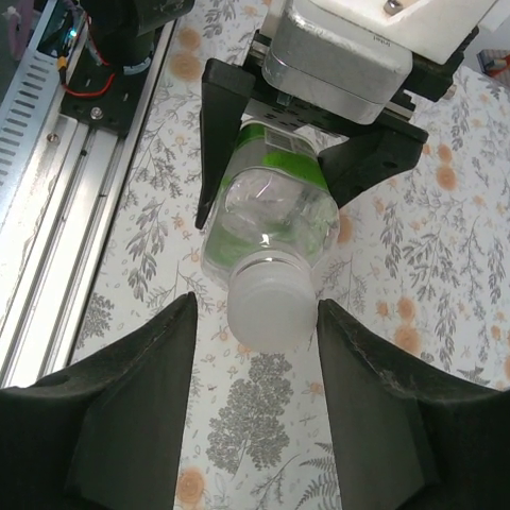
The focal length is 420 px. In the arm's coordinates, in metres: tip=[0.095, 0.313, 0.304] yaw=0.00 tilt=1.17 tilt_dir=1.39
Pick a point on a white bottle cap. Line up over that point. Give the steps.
White bottle cap: at (272, 294)
Spot straight below the gripper: (256, 307)
Error right in the image: about 0.003 m
Error up in the image: about 0.004 m
Image right, in the arm's axes = (cos(yaw), sin(yaw)) = (cos(0.00), sin(0.00)) = (1.000, 0.000)
Image up, in the arm's axes = (-sin(yaw), cos(yaw)) = (0.000, 1.000)
Move = error right * image right + error up * image up = 0.003 * (1.000, 0.000) + 0.004 * (0.000, 1.000) = (0.003, 0.004) m
Target = tip + move = (0.095, 0.313) + (0.003, 0.004) = (0.098, 0.317) m
Length of the move = sqrt(0.003^2 + 0.004^2) = 0.005 m
Lined up already (within 0.02 m)? 0.005 < 0.02, so yes
